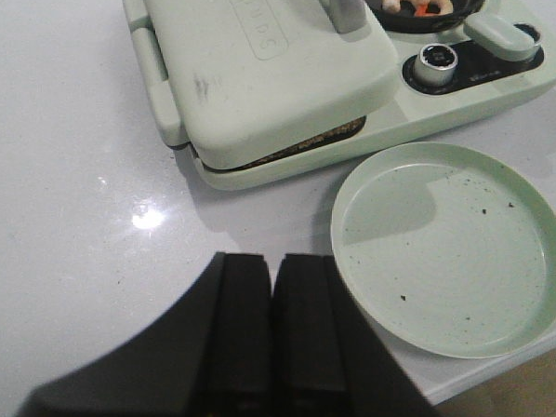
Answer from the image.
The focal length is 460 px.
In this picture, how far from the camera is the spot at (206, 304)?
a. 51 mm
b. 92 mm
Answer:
b
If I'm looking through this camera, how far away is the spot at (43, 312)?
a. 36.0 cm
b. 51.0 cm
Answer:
a
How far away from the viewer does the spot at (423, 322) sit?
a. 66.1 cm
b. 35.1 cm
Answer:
b
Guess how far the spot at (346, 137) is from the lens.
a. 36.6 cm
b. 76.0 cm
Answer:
a
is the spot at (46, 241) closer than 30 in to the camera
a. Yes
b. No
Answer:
a
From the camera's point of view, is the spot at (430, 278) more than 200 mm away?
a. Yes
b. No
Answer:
a
